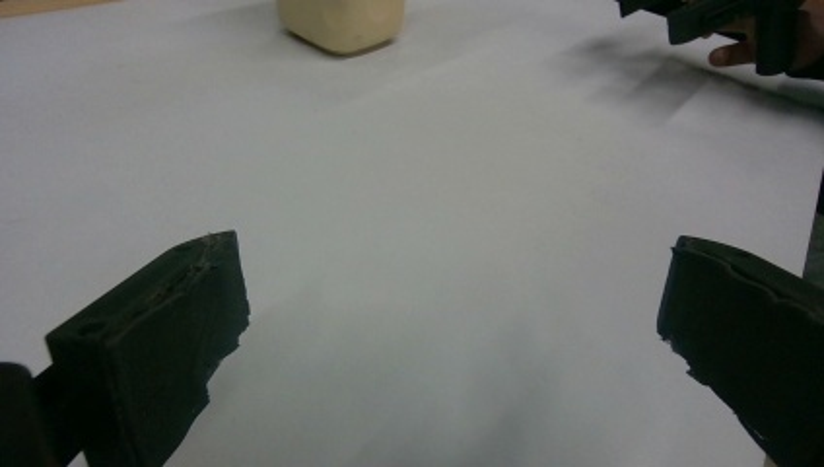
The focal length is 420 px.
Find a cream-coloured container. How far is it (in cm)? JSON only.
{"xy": [346, 26], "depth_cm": 30.6}
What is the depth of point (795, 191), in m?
0.274
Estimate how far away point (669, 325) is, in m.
0.080
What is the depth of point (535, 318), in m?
0.179
